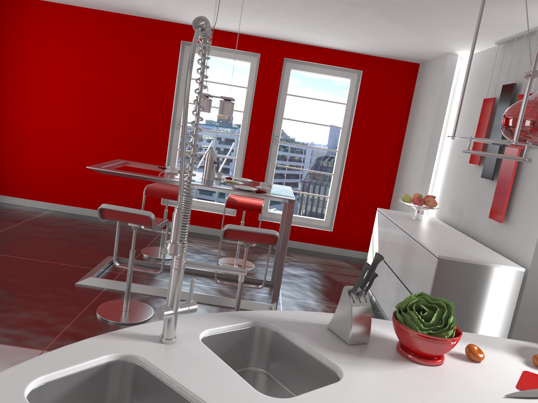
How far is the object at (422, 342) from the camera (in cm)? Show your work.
Opposite edges: (392, 319), (462, 334)
Physical span ≈ 24.4 cm
Span in the image = √((462 − 392)² + (334 − 319)²) = 72 px
Focal length ≈ 470 px
Distance = focal length × physical span ÷ span in the image = 470 × 24.4 ÷ 72 = 159.3 cm
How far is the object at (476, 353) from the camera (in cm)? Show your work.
Opposite edges: (466, 345), (482, 360)
Physical span ≈ 7.5 cm
Span in the image = √((482 − 466)² + (360 − 345)²) = 22 px
Distance = focal length × physical span ÷ span in the image = 470 × 7.5 ÷ 22 = 160.2 cm
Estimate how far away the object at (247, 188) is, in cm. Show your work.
Opposite edges: (233, 186), (257, 190)
Physical span ≈ 21.1 cm
Span in the image = √((257 − 233)² + (190 − 186)²) = 24 px
Distance = focal length × physical span ÷ span in the image = 470 × 21.1 ÷ 24 = 413.2 cm
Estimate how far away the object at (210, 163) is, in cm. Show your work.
Opposite edges: (211, 147), (208, 183)
Physical span ≈ 32.1 cm
Span in the image = √((211 − 208)² + (183 − 147)²) = 36 px
Distance = focal length × physical span ÷ span in the image = 470 × 32.1 ÷ 36 = 419.1 cm
